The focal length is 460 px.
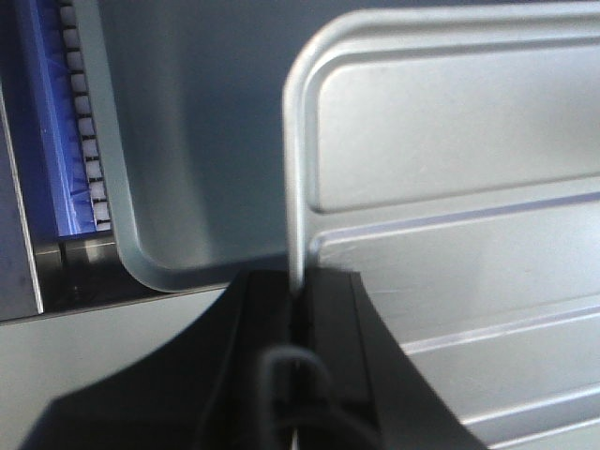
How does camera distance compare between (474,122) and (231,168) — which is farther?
(231,168)

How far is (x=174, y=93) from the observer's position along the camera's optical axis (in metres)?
0.276

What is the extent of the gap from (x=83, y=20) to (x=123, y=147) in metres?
0.070

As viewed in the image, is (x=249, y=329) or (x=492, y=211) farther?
(x=492, y=211)

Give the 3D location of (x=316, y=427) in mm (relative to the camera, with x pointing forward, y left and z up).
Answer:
(70, -4, -33)

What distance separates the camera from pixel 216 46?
277 millimetres

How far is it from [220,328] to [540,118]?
111 mm

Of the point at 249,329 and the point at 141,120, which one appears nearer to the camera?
the point at 249,329

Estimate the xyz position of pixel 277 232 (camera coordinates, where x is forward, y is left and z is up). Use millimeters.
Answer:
(294, 7, -18)

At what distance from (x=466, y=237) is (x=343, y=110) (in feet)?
0.191

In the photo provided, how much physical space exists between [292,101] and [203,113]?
0.177 metres

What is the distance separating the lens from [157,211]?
28.1 centimetres

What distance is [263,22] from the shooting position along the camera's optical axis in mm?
280

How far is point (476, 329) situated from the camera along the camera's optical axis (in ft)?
0.514

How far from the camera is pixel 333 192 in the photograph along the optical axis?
12.6 centimetres

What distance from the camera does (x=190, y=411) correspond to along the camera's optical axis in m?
0.061

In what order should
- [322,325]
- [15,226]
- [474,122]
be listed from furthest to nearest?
[15,226] → [474,122] → [322,325]

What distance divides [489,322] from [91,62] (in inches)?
9.03

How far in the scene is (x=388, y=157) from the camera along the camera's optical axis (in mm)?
129

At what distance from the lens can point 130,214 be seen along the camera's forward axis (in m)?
0.276

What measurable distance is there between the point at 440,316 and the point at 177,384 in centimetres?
10.6

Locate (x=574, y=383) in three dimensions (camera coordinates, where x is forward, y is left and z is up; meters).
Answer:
(0.174, -0.106, -0.067)

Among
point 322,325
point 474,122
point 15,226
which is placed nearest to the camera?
point 322,325
